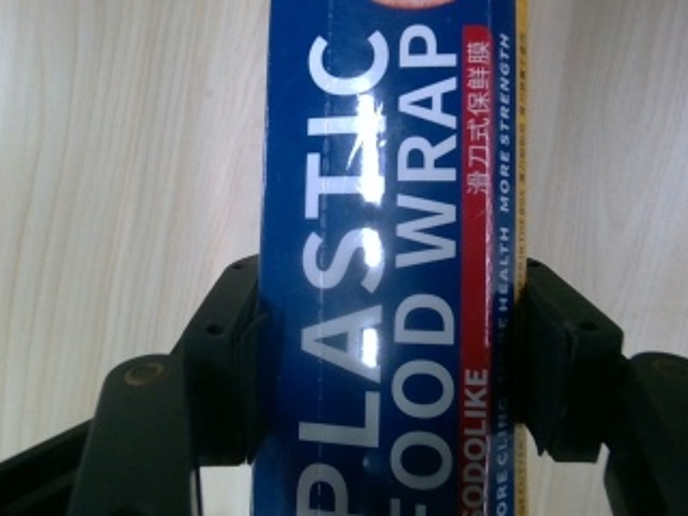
the point at (x=626, y=314) camera depth	226 mm.
the box at (x=388, y=162) → the point at (x=130, y=87) length	217 mm.
nearest pick (the point at (x=52, y=207), the box at (x=388, y=162))	The box at (x=388, y=162).
spatial distance the point at (x=52, y=207) to the point at (x=59, y=108)	51 mm.
